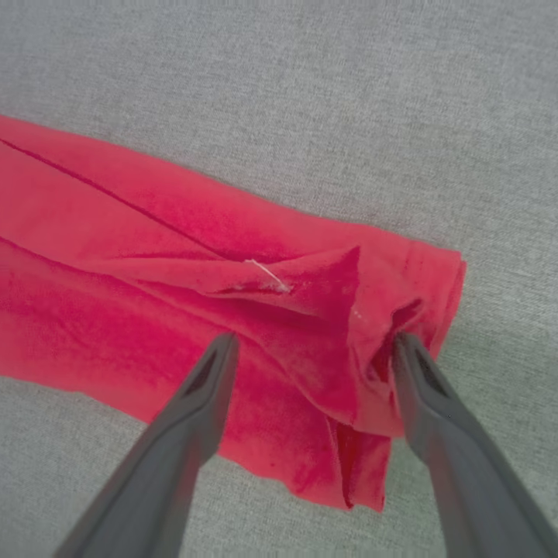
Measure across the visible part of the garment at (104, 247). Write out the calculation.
Physical size ≈ 11.1 cm
Edges: (55, 387), (138, 154)
Size in pixels = √((138 - 55)² + (387 - 154)²) = 247 px
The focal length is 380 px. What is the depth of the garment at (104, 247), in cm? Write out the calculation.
Depth = focal length · physical size / size in pixels = 380 · 11.1 / 247 = 17.1 cm
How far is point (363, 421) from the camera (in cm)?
13.0
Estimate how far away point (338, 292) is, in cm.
13.8
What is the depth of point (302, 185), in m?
0.166
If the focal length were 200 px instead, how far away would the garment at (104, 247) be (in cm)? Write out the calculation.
Depth = focal length · physical size / size in pixels = 200 · 11.1 / 247 = 9.0 cm
